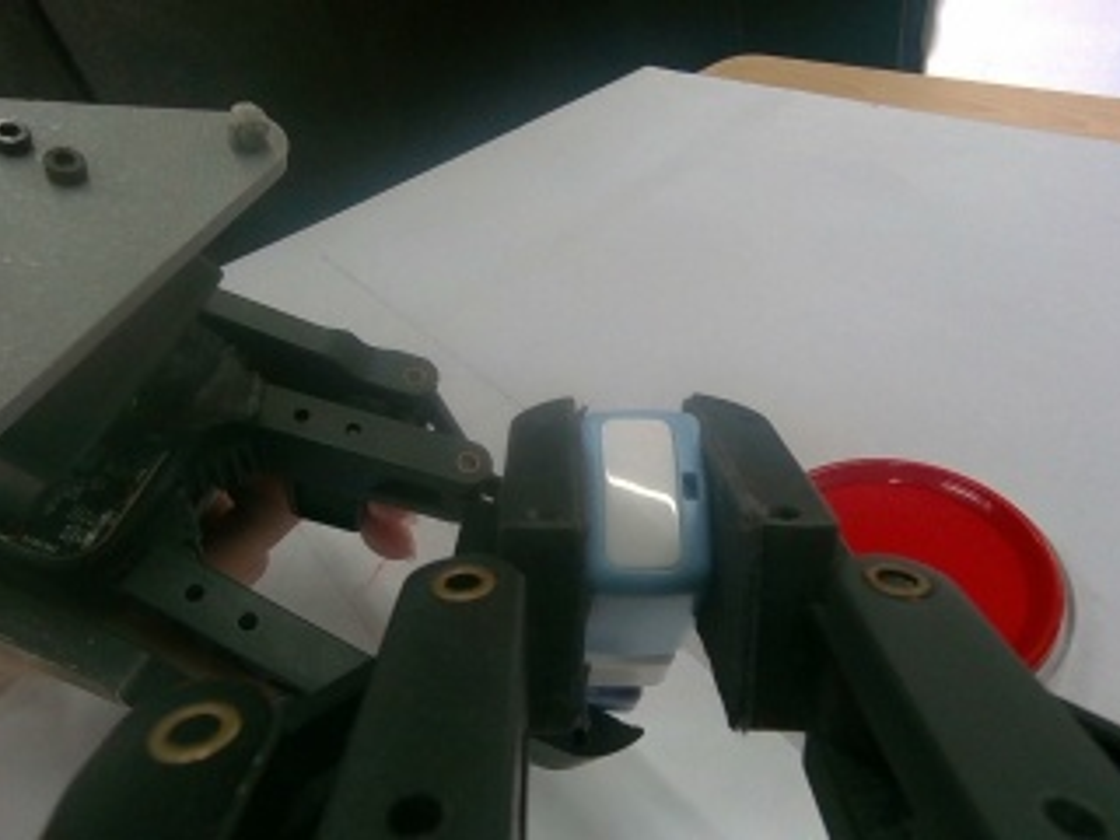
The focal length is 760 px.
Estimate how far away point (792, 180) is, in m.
0.389
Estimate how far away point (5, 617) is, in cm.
11.3
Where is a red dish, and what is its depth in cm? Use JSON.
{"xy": [918, 516], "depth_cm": 20.3}
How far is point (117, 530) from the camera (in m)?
0.120
